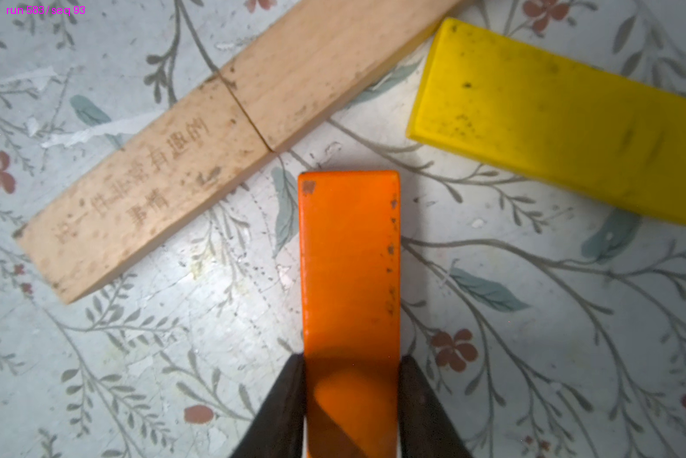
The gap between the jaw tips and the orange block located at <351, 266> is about 4 cm.
